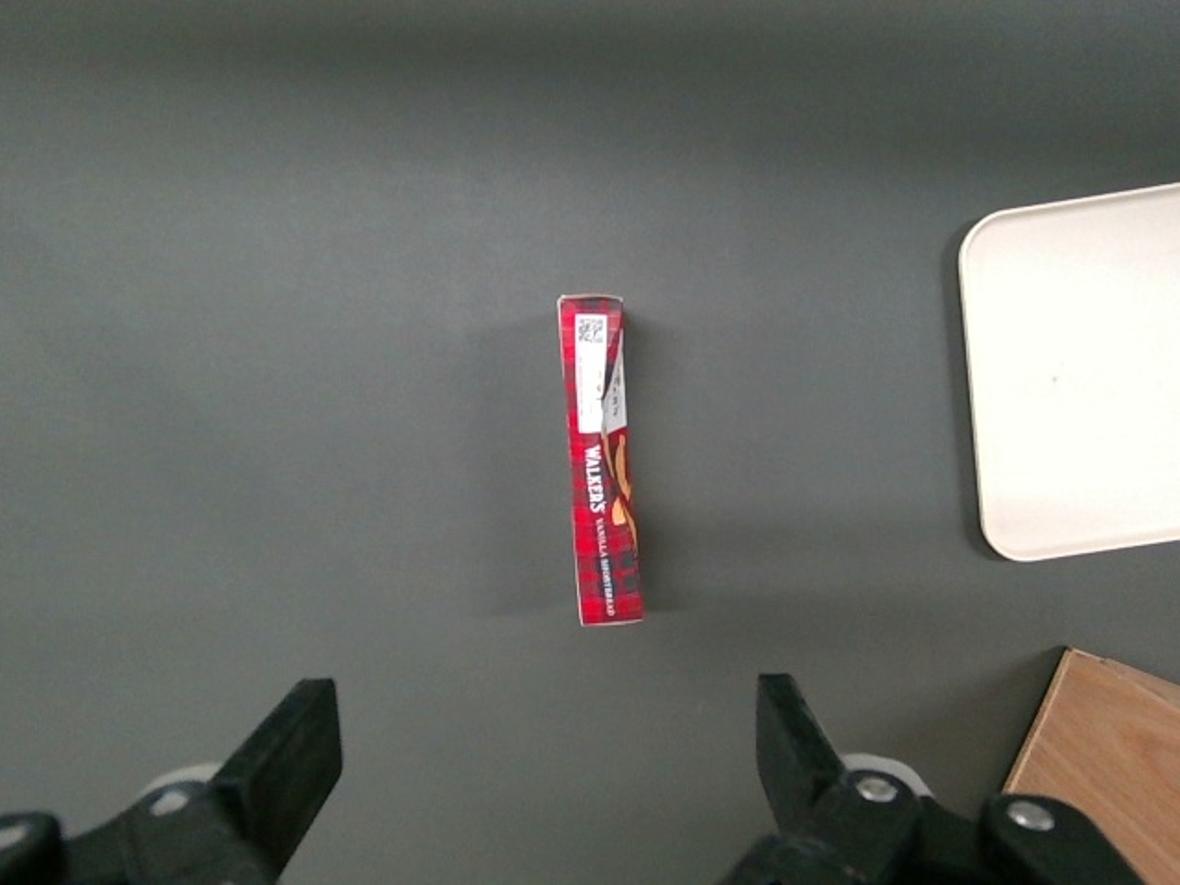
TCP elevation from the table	39 centimeters
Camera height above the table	55 centimeters
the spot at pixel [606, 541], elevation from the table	11 centimeters
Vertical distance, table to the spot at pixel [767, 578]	0 centimeters
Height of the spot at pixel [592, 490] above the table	10 centimeters
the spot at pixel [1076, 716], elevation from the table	4 centimeters
